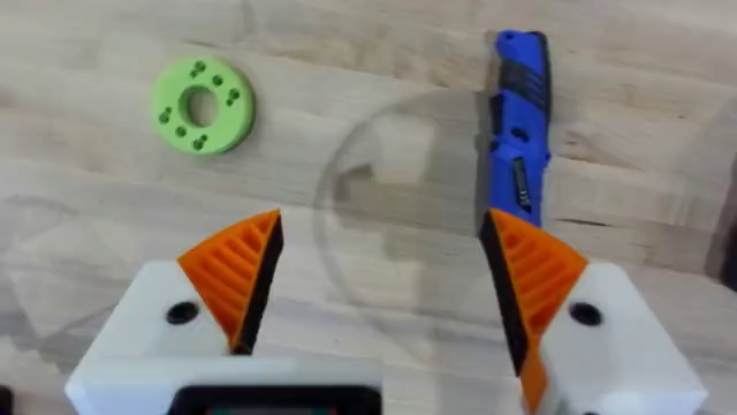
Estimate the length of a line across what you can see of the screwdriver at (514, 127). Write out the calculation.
Physical span ≈ 4.8 cm
Edge pixels: (492, 127), (549, 129)
Span in the image = sqrt((549 - 492)^2 + (129 - 127)^2) = 57 px
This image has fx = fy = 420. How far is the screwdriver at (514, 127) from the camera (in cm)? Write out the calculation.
Distance from the camera = focal length * physical span / span in the image = 420 * 4.8 / 57 = 35.4 cm
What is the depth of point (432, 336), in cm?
43.5
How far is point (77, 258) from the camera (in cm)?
42.7
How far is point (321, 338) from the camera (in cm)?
43.6
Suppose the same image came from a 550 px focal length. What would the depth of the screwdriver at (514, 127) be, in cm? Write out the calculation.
Distance from the camera = focal length * physical span / span in the image = 550 * 4.8 / 57 = 46.3 cm
